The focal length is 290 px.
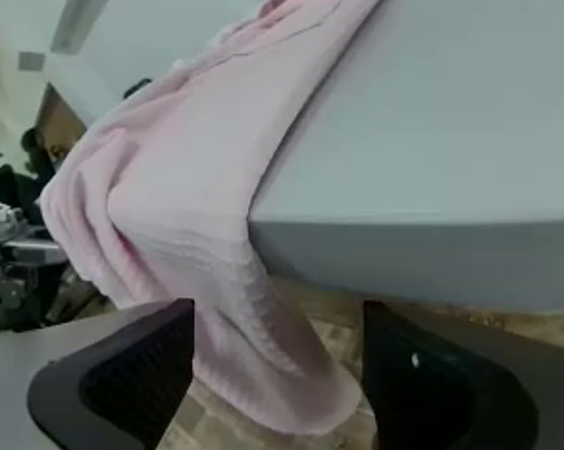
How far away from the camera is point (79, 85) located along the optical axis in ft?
5.743

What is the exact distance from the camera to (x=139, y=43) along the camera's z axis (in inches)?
50.43

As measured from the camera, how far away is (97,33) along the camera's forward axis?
4.423 ft

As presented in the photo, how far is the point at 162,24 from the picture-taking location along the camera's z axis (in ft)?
3.678

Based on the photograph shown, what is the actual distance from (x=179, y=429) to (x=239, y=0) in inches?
60.23

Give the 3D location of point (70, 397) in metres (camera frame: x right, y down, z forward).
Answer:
(-0.038, 0.034, 0.045)

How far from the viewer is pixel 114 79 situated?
166.3 cm

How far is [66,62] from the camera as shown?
1.635 metres

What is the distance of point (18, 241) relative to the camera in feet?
1.038

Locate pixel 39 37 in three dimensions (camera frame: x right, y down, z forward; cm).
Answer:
(-174.7, -125.7, 140.8)

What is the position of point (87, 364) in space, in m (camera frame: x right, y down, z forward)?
(-0.040, 0.031, 0.054)

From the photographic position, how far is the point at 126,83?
1641 mm

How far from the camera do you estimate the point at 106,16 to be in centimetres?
120.1
